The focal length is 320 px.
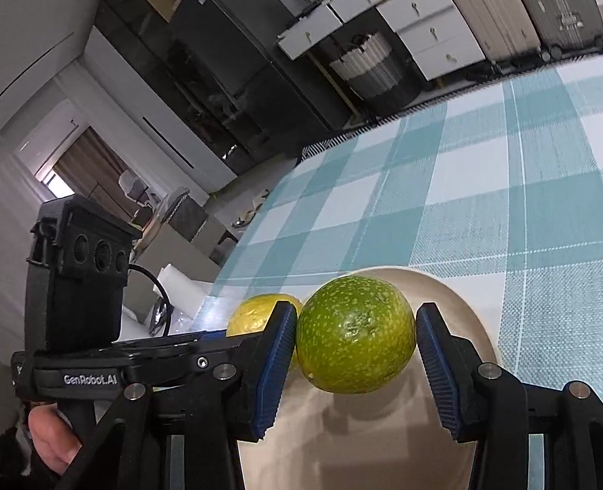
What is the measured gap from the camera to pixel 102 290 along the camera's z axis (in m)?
0.171

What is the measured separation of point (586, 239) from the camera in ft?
0.416

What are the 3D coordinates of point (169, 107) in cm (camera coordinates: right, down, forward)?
(-126.0, -122.2, 252.6)

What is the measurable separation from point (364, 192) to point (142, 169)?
3.264 meters

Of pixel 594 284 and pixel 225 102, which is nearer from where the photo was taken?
pixel 594 284

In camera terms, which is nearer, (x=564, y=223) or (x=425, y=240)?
(x=564, y=223)

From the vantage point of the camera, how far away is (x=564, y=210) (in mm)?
148

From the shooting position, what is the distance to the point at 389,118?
1.591m

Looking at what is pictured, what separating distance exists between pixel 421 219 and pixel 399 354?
165mm

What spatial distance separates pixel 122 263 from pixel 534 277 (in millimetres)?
265

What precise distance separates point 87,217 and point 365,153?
347 millimetres

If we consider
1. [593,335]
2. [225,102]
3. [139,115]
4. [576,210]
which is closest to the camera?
[593,335]

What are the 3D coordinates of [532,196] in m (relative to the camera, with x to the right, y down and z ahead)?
(0.160, -0.034, 0.175)

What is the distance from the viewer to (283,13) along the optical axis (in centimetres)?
171.3

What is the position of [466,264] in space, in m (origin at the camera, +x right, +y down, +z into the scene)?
(0.108, 0.014, 0.187)

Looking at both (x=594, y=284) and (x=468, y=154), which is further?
(x=468, y=154)

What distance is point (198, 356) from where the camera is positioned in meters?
0.137

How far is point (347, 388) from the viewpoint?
10.8 cm

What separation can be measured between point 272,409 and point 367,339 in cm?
4.2

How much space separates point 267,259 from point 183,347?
0.267 meters

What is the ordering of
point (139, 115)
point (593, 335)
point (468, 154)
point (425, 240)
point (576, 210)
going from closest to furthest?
point (593, 335) < point (576, 210) < point (425, 240) < point (468, 154) < point (139, 115)

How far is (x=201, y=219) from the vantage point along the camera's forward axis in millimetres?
1758

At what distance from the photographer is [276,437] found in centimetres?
20.1
